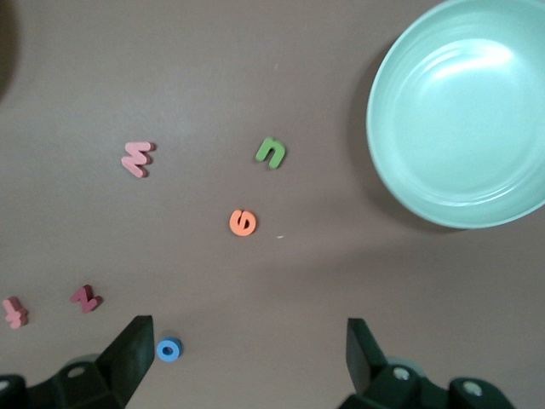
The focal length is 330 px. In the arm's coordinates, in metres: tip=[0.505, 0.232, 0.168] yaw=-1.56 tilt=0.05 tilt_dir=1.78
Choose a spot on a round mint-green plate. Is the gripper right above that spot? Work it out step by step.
Round mint-green plate: pixel (456, 106)
Spot straight below the gripper: (271, 243)
Error right in the picture ≈ 0.174 m
Error up in the picture ≈ 0.130 m
Picture right, in the arm's axes = (cos(yaw), sin(yaw)) = (cos(-1.56), sin(-1.56)) = (0.011, -1.000)
Picture up, in the arm's axes = (-sin(yaw), cos(yaw)) = (1.000, 0.011)
Move = error right * picture right + error up * picture up = 0.174 * (0.011, -1.000) + 0.130 * (1.000, 0.011) = (0.132, -0.173) m
Goal = tip + move = (0.505, 0.232) + (0.132, -0.173) = (0.637, 0.059) m
Distance to move = sqrt(0.132^2 + (-0.173)^2) = 0.218 m
Lined up (within 0.02 m)? 0.218 >= 0.02, so no
